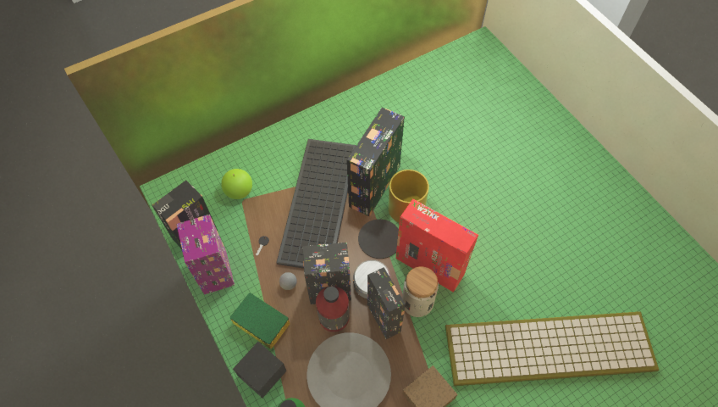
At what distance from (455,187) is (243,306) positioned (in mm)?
593

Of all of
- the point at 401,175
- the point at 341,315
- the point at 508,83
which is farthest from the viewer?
the point at 508,83

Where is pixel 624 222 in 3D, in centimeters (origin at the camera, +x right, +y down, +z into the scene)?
(64.1, 4.6, 146.1)

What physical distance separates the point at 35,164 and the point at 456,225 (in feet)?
5.99

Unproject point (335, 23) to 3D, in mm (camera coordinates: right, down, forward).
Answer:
(-58, -446, 1501)

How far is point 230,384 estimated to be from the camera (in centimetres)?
190.3

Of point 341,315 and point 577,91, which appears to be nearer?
point 341,315

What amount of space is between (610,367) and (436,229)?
1.557 feet

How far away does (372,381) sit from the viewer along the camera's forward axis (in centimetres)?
127.0

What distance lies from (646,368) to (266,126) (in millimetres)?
1099

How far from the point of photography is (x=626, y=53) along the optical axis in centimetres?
136.0

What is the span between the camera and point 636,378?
127.4cm

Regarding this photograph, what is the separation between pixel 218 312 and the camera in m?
1.35

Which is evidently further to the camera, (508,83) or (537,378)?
(508,83)

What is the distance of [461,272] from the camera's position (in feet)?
4.30

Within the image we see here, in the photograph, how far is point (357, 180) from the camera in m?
1.36

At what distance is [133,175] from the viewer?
153.6cm

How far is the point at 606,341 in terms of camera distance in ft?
4.26

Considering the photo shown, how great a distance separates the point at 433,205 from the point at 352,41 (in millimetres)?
484

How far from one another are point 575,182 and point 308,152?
678 mm

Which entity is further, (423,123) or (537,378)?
(423,123)

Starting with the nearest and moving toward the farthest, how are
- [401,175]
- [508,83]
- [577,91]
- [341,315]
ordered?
[341,315]
[401,175]
[577,91]
[508,83]

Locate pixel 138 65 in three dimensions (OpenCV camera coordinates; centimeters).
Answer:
(-46.7, -29.2, 128.2)
